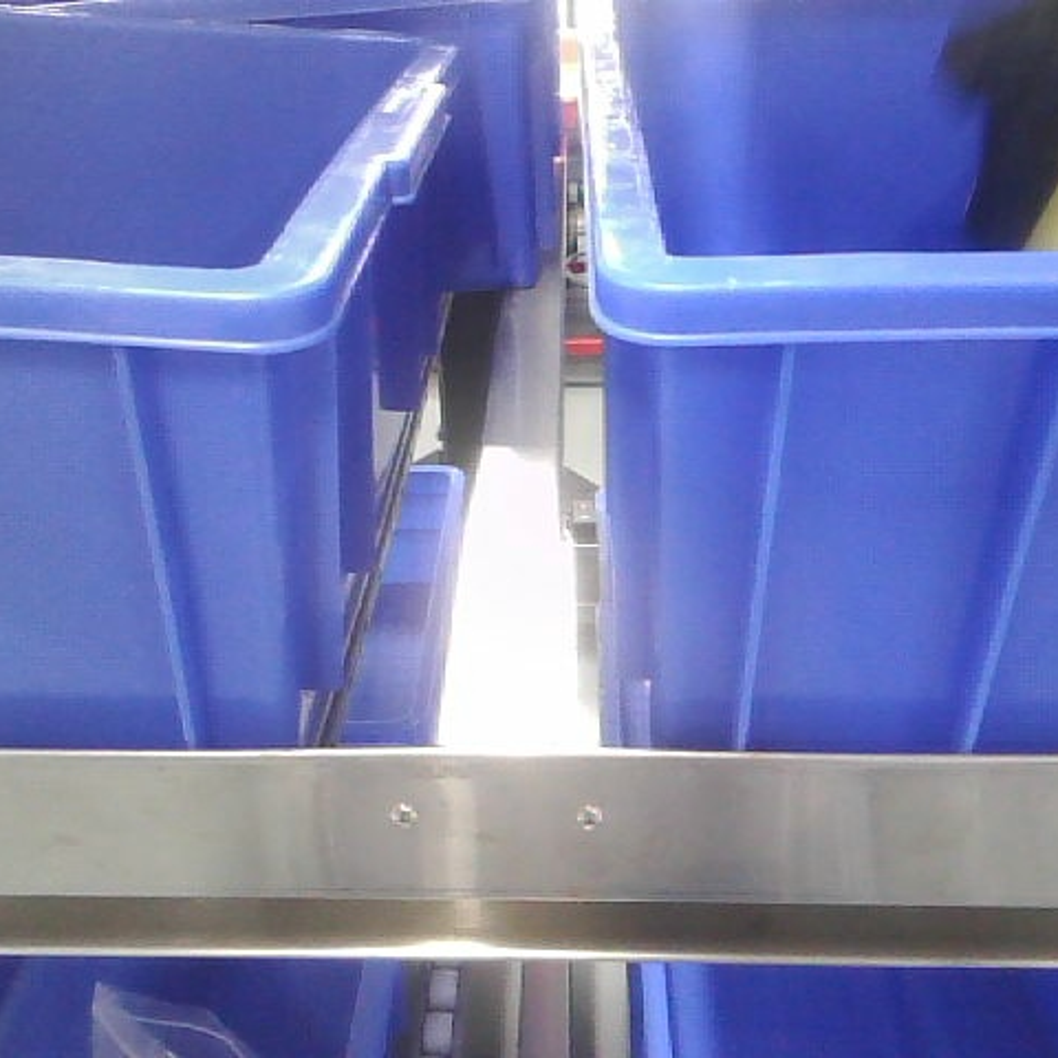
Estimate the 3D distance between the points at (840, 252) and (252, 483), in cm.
52.4
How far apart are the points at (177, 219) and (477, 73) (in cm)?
17.7
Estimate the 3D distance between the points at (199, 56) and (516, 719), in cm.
39.3
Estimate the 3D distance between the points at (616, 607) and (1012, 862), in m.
0.148
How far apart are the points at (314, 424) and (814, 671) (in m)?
0.162
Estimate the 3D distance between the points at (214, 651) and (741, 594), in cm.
15.4
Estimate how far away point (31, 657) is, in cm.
32.5
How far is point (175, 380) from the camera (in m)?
0.271
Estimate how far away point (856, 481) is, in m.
0.283
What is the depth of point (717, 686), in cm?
32.2
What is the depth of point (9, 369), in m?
0.273
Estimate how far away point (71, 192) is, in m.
0.576
